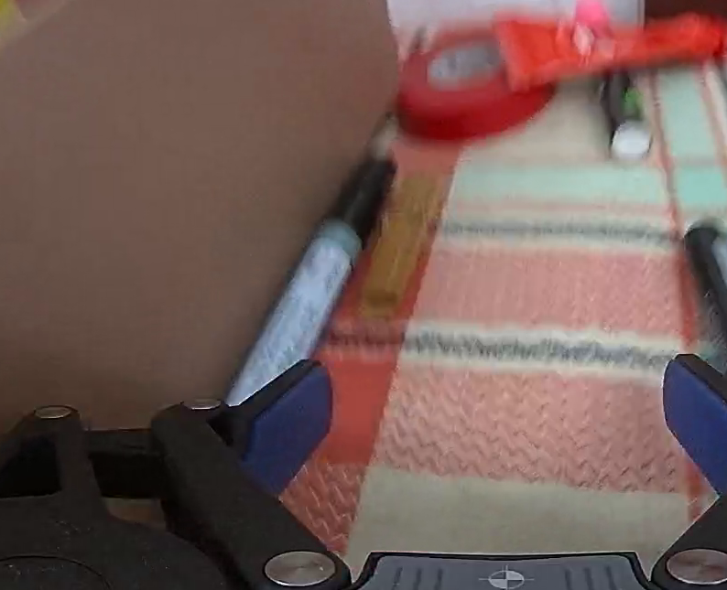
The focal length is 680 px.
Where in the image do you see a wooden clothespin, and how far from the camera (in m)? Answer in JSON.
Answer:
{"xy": [401, 244], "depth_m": 0.214}

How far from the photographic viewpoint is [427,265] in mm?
215

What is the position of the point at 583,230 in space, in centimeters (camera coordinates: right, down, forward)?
(7.0, -2.0, 21.0)

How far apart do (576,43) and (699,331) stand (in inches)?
5.61

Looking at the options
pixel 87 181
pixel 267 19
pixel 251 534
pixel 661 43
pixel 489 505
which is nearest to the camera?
pixel 251 534

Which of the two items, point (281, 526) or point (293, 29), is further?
point (293, 29)

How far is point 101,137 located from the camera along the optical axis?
0.422 ft

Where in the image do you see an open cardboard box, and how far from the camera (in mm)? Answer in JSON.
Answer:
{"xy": [106, 153], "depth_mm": 131}

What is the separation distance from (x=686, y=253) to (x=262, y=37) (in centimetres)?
14.2

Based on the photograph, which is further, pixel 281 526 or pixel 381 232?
pixel 381 232

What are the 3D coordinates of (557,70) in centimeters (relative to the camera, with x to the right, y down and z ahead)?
(7.5, -8.8, 25.2)

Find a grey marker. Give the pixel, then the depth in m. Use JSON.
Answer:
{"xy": [314, 289], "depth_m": 0.198}

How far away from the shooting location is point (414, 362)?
0.620 feet

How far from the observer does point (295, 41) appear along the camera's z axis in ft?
0.643

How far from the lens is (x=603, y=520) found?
0.144 meters

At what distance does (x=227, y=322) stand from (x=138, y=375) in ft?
0.123

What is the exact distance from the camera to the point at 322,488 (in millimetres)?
167

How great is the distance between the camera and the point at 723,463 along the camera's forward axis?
10.6 centimetres

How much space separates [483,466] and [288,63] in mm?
126

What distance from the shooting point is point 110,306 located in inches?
5.40
